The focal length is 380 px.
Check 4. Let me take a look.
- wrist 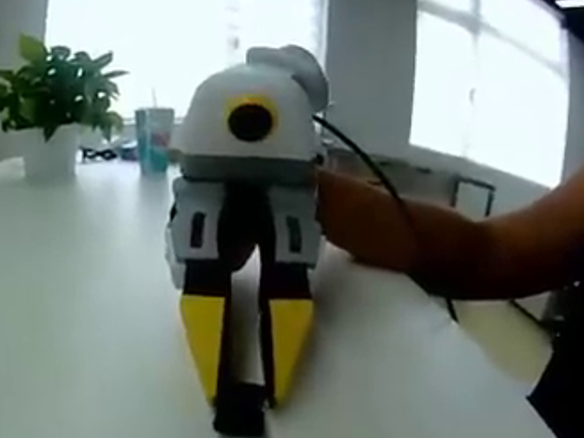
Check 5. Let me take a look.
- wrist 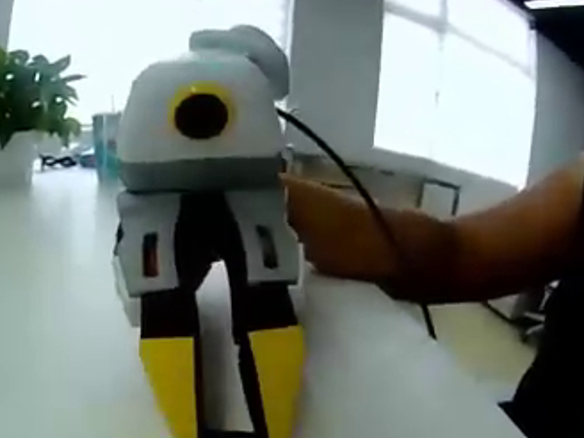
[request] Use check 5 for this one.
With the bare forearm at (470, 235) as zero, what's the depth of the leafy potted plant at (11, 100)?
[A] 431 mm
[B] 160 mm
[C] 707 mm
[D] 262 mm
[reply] [D] 262 mm
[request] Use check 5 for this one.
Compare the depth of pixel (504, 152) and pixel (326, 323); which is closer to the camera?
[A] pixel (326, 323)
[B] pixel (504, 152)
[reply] [A] pixel (326, 323)
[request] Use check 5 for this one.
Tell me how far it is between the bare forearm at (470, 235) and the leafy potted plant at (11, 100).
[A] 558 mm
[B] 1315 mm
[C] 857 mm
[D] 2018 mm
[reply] [C] 857 mm
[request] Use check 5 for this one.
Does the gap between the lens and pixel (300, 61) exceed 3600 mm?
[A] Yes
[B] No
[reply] [B] No
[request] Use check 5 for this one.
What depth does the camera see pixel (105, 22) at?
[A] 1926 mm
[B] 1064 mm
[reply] [A] 1926 mm
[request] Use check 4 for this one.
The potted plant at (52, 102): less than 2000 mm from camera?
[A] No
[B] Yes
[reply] [B] Yes
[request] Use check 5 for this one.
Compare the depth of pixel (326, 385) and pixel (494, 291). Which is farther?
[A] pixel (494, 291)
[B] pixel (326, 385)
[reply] [A] pixel (494, 291)
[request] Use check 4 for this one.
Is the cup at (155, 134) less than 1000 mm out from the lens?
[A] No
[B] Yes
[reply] [B] Yes
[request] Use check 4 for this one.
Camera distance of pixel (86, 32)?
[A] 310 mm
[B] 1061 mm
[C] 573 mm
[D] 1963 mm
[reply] [D] 1963 mm
